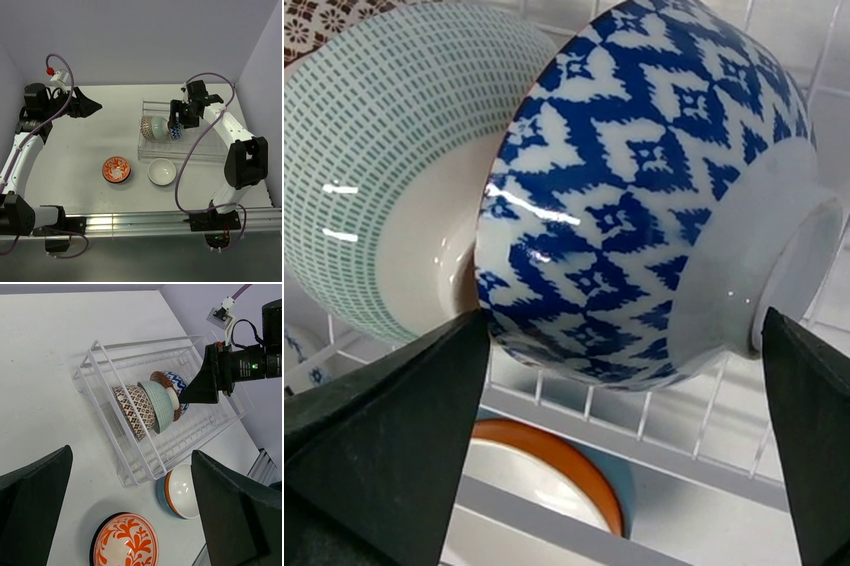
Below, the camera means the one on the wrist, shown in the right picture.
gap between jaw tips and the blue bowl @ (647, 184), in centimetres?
4.9
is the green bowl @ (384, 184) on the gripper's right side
no
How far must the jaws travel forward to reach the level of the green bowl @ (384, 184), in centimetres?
1.8
